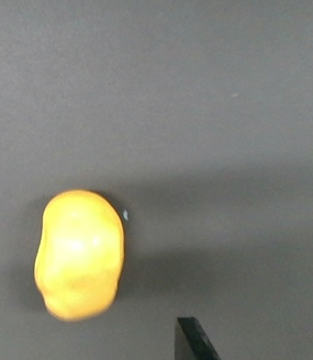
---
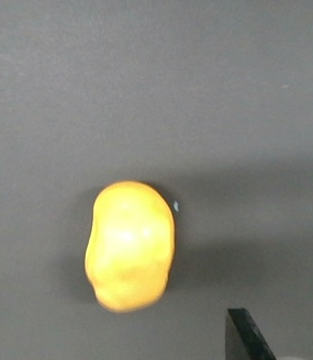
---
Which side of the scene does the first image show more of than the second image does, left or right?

right

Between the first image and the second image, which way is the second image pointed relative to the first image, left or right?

left

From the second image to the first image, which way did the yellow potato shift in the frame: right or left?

left

